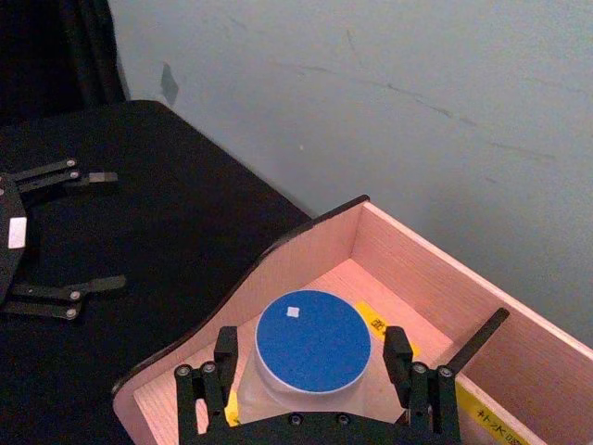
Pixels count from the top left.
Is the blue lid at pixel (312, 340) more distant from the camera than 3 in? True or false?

True

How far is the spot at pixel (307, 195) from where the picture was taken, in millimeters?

About 457 mm from the camera.

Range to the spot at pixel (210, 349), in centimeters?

I'd estimate 21.8 cm.

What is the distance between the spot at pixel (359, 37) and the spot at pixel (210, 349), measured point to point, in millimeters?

The distance is about 272 mm.

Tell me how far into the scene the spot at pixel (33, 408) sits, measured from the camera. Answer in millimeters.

Close to 266 mm.

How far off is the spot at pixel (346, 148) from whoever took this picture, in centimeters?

About 37.3 cm.

